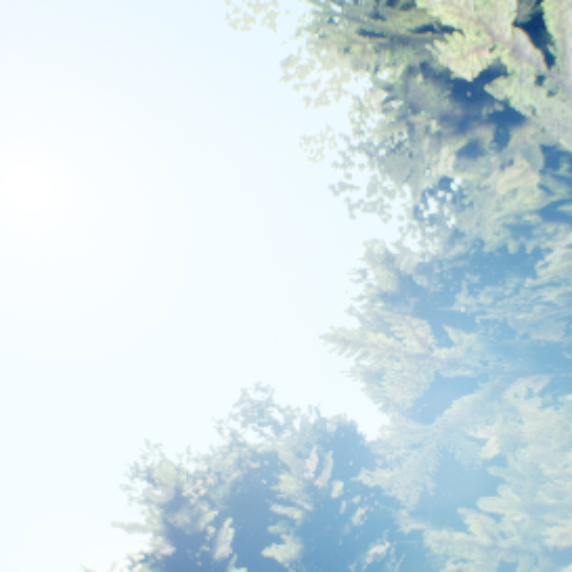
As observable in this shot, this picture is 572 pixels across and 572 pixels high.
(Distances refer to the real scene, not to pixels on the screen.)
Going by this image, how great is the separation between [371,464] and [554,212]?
117 feet

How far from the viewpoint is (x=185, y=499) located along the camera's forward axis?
22.3m

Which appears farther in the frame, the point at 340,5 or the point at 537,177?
the point at 340,5

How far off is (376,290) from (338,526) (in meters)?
7.31

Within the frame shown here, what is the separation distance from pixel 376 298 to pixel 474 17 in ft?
53.5

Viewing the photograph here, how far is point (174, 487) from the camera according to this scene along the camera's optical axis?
72.1 feet

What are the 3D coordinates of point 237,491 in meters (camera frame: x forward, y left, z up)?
(38.56, 2.78, -12.32)

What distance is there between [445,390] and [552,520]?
10.1 m

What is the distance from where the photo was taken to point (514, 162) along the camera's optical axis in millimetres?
8326

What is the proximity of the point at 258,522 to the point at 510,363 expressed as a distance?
126 ft

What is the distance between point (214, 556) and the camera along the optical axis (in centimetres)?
2209

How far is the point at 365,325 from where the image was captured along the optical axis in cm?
1948

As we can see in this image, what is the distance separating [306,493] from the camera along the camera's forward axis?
19150 millimetres

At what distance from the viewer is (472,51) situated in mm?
3539

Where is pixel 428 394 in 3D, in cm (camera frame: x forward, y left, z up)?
(1744, -385, -300)

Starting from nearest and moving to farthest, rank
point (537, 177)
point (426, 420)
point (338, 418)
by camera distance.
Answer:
point (537, 177) < point (426, 420) < point (338, 418)

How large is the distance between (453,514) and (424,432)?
488 inches

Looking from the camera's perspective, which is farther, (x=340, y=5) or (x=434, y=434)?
(x=340, y=5)

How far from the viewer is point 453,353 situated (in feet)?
16.1

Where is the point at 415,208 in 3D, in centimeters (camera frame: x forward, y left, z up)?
(2608, -506, 275)

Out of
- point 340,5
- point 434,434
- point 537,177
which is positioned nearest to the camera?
point 434,434

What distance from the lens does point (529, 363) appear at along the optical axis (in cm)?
481
